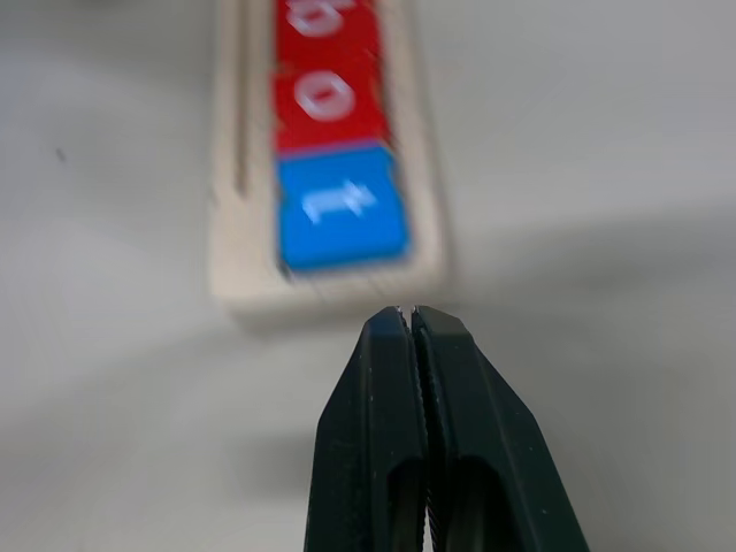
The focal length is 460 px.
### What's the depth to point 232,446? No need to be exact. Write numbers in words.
eleven centimetres

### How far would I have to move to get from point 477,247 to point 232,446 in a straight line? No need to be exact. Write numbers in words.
eight centimetres

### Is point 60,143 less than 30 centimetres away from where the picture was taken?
yes

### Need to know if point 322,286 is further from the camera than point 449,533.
yes

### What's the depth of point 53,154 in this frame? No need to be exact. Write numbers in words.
fourteen centimetres

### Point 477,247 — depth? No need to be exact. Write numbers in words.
eleven centimetres

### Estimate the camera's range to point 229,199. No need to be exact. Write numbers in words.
twelve centimetres

